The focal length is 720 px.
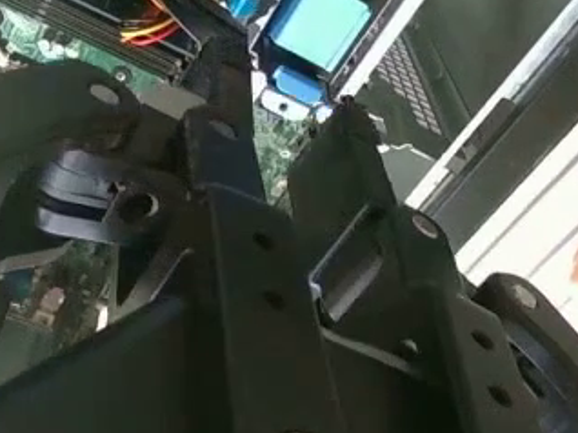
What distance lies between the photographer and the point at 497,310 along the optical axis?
11.8cm

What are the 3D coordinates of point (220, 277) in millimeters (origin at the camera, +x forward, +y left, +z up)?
(82, 8, -7)

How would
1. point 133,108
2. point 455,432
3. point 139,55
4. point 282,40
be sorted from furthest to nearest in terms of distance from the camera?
1. point 139,55
2. point 282,40
3. point 133,108
4. point 455,432

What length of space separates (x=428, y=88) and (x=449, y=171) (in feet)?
0.264

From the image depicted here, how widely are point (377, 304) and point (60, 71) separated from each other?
0.193 ft

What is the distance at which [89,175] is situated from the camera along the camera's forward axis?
0.340ft

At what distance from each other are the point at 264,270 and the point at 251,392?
20 mm

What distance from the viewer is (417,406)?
0.089 meters

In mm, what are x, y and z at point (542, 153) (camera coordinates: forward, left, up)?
(244, -83, 21)

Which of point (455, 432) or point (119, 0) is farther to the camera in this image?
point (119, 0)

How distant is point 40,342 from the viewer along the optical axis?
442mm

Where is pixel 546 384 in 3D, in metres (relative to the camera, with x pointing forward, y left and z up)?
(0.110, -0.037, -0.024)

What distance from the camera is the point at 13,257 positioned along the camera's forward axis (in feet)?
0.321

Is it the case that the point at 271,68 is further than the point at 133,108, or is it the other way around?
the point at 271,68

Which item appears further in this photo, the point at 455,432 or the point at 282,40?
the point at 282,40

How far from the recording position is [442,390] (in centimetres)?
8.7

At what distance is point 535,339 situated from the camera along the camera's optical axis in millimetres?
114

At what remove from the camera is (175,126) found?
0.382 ft

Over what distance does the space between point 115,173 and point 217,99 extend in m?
0.032

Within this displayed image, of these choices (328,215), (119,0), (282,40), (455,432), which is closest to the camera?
(455,432)

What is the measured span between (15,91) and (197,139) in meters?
0.029

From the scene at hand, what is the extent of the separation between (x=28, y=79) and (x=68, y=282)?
39.1cm

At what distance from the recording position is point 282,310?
82mm
